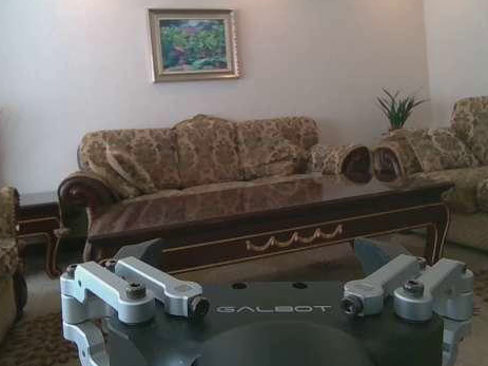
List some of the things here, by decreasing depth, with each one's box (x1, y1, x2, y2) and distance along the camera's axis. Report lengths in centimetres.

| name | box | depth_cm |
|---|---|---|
| framed painting | [149, 9, 240, 82] | 370.7 |
| patterned cushion | [174, 115, 241, 187] | 347.2 |
| brown floral sofa | [59, 115, 371, 233] | 345.8 |
| patterned cushion | [78, 129, 181, 190] | 332.8 |
| patterned cushion | [408, 129, 479, 172] | 280.0 |
| patterned cushion | [106, 147, 157, 194] | 279.8 |
| wooden side table | [17, 192, 67, 277] | 262.9 |
| dark wooden coffee table | [87, 176, 453, 272] | 169.0 |

